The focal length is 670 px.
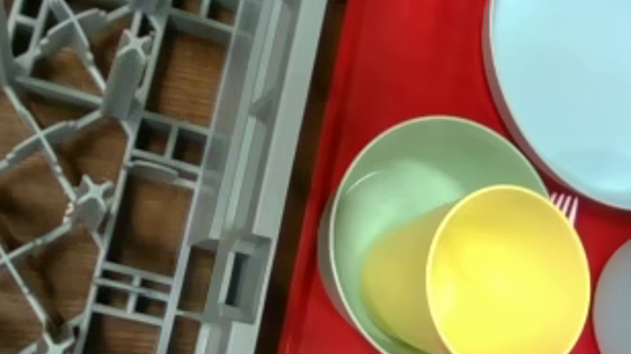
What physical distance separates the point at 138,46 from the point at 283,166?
2.50 inches

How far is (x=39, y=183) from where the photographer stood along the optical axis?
0.290m

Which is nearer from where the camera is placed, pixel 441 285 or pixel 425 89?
pixel 441 285

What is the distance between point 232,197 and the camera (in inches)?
10.11

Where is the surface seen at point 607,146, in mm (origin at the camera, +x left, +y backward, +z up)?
(-170, -411, 17)

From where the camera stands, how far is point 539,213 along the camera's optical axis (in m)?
0.287

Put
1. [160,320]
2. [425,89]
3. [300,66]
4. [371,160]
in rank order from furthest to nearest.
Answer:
[425,89] → [371,160] → [160,320] → [300,66]

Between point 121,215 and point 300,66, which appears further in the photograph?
point 121,215

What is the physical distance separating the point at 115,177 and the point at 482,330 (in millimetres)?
182

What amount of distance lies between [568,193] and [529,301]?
11.2 cm

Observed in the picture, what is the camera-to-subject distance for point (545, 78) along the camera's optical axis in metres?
0.403

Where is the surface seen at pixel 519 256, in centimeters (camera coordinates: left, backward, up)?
(-9.0, -30.8, -3.6)

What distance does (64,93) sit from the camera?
283 millimetres

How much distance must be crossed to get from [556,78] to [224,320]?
0.882ft

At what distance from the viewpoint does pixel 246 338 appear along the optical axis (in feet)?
0.705

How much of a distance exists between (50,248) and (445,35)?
9.48 inches

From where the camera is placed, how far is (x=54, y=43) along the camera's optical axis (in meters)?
0.284

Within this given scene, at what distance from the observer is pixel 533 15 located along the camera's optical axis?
1.333ft

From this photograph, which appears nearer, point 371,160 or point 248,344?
point 248,344

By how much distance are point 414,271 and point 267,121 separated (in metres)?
0.085

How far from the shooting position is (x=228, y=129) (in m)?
0.289

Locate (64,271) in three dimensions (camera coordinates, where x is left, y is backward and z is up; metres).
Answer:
(0.112, -0.285, -0.042)

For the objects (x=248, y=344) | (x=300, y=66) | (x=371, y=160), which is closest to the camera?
(x=248, y=344)
